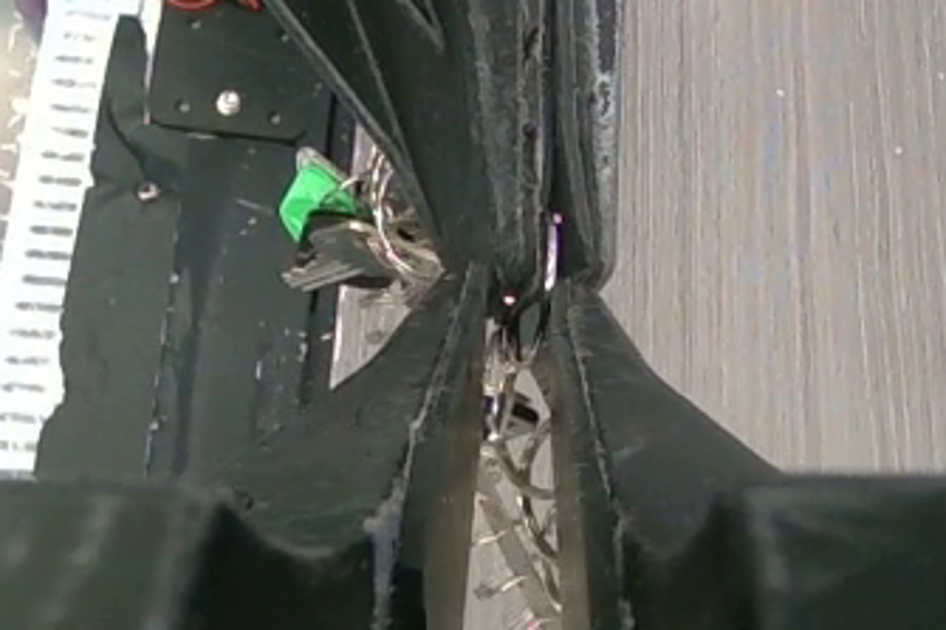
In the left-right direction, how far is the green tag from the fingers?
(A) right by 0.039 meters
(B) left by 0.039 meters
B
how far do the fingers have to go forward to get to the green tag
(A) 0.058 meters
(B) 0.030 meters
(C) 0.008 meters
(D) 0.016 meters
A
